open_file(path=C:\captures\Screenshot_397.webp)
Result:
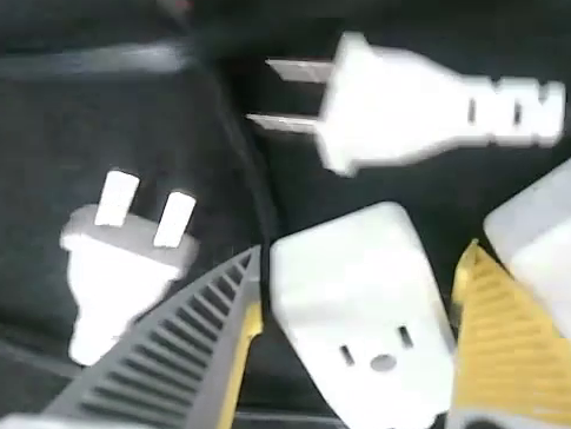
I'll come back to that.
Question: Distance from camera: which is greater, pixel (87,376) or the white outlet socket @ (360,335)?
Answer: the white outlet socket @ (360,335)

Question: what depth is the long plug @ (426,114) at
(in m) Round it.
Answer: 0.09 metres

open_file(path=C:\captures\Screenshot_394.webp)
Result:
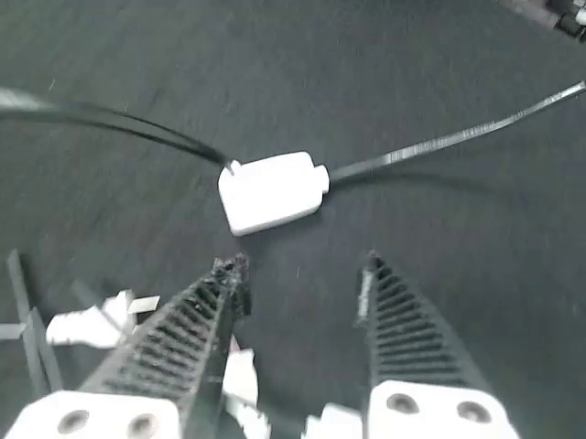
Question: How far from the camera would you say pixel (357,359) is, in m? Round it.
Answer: 0.21 metres

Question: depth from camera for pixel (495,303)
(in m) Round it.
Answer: 0.22 metres

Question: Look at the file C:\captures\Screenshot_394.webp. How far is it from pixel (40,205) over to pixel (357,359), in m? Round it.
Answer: 0.18 metres

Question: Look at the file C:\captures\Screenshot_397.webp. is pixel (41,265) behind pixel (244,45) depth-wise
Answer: yes

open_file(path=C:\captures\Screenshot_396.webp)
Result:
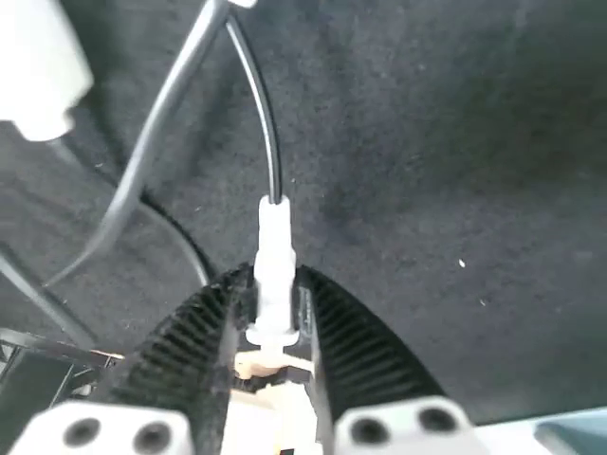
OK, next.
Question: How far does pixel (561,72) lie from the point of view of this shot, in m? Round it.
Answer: 0.10 metres

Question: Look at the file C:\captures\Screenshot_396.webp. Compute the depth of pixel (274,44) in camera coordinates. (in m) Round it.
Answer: 0.10 metres

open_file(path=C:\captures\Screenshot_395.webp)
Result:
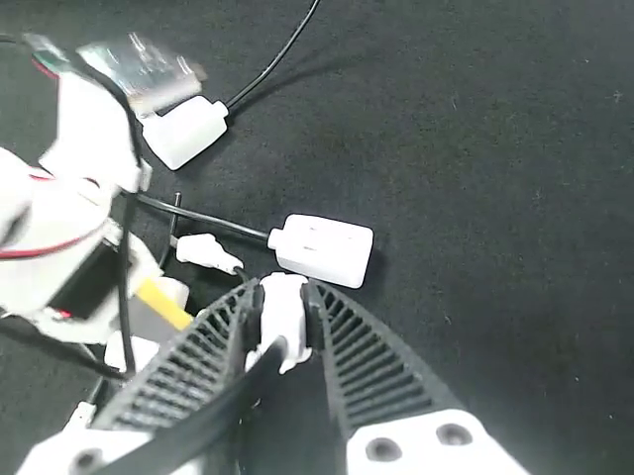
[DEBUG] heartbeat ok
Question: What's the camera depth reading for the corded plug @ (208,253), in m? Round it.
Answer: 0.25 metres

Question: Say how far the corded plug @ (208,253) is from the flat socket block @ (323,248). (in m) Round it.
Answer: 0.06 metres

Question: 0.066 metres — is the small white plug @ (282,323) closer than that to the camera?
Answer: no

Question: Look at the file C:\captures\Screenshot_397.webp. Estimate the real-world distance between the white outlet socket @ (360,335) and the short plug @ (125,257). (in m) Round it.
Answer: 0.05 metres

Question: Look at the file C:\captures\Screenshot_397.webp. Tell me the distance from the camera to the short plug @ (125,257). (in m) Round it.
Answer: 0.11 metres

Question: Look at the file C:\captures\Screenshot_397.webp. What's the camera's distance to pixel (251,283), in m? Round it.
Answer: 0.11 metres

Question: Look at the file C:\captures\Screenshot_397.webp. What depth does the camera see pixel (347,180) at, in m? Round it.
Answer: 0.12 metres

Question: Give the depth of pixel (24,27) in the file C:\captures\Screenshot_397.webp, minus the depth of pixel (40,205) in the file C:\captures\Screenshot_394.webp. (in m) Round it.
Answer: -0.11 metres

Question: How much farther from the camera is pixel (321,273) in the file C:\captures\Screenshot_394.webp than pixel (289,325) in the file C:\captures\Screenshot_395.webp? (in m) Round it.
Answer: 0.10 metres

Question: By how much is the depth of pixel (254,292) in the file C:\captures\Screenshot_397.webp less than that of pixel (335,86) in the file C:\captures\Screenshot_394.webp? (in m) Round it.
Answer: 0.13 metres

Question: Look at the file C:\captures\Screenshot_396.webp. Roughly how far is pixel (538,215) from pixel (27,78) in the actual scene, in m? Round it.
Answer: 0.14 metres

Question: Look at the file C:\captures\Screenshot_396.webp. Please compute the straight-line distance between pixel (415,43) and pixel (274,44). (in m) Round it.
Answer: 0.03 metres

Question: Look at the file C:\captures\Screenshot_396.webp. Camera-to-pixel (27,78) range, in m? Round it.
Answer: 0.10 metres

